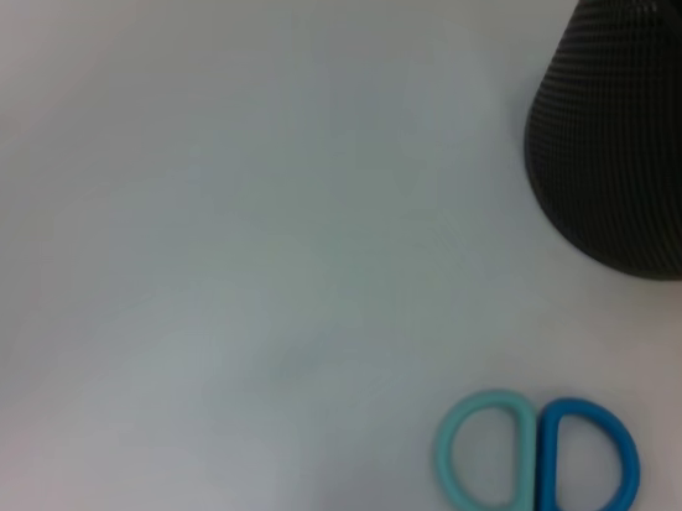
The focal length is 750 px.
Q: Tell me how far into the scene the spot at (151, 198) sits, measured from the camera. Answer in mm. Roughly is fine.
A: About 228 mm.
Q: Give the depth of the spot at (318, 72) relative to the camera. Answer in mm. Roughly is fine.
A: About 236 mm.
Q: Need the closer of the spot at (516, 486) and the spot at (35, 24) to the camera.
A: The spot at (516, 486).
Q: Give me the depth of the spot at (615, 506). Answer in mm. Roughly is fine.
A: About 195 mm.
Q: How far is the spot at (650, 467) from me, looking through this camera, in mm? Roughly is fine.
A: About 200 mm.
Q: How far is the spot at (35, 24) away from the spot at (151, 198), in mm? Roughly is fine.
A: About 72 mm.
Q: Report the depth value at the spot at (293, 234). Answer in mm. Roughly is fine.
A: About 222 mm.
